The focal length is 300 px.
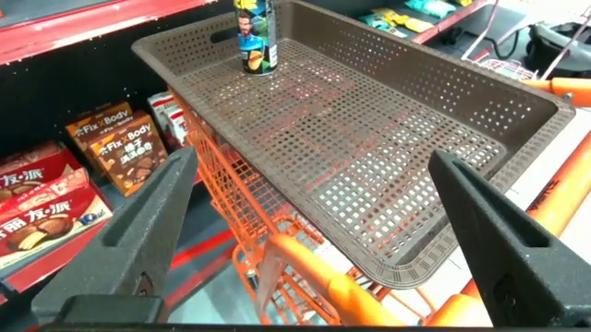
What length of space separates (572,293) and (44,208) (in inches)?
29.78

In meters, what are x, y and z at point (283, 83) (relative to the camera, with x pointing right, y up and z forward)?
(-0.020, 0.155, 0.564)

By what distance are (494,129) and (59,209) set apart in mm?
798

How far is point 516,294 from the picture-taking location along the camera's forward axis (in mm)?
76

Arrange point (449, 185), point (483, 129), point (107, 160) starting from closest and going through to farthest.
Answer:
point (449, 185), point (483, 129), point (107, 160)

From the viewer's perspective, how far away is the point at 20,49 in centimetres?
41.4

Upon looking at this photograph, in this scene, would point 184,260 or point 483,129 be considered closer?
point 483,129

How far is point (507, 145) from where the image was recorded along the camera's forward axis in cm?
42.7

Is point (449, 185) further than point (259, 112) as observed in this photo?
No

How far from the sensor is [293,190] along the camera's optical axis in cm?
29.7

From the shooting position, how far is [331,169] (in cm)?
43.4

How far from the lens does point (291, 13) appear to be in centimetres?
66.8

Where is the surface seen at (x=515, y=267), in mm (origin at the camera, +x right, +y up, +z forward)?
(56, -26, 76)

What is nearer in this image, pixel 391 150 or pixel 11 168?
pixel 391 150

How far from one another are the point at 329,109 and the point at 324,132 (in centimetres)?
5.7

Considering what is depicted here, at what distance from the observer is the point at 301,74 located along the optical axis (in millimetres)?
582

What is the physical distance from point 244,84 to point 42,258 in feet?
1.812

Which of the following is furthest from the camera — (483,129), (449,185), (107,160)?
(107,160)

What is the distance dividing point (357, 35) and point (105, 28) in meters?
0.430

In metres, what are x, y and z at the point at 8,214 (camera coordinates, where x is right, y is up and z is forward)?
(-0.534, -0.091, 0.557)

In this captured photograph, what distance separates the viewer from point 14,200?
572mm

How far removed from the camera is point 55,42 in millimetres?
434

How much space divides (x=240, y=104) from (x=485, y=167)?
1.278 ft
